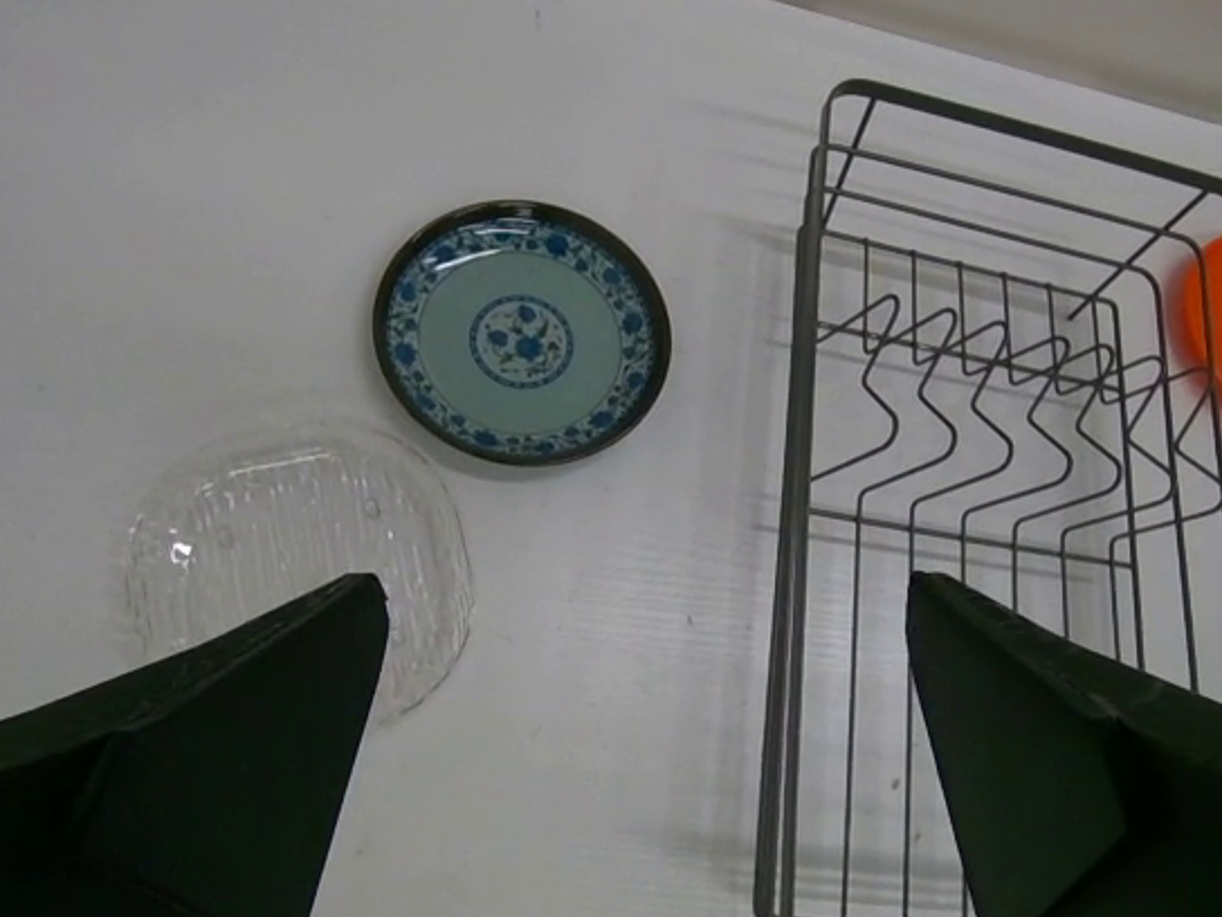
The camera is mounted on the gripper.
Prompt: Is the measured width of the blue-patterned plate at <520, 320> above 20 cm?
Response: No

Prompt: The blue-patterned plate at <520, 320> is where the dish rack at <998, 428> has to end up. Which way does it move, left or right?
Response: Left

